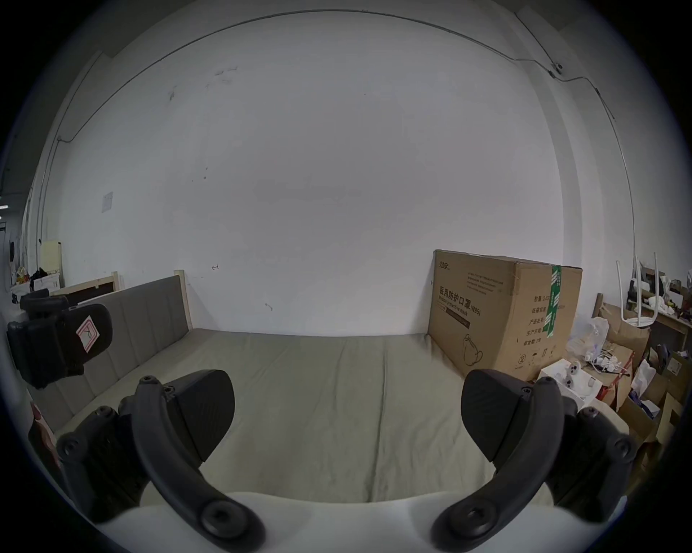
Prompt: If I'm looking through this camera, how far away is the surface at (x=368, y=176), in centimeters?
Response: Approximately 98.8 cm

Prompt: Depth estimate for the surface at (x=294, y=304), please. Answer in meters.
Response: Approximately 1.088 m

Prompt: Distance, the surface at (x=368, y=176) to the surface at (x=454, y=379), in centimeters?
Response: Approximately 103.7 cm

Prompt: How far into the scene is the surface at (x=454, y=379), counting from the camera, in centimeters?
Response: Approximately 68.1 cm

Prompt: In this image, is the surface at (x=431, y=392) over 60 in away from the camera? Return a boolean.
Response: False

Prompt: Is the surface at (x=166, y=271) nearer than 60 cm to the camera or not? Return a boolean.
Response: False

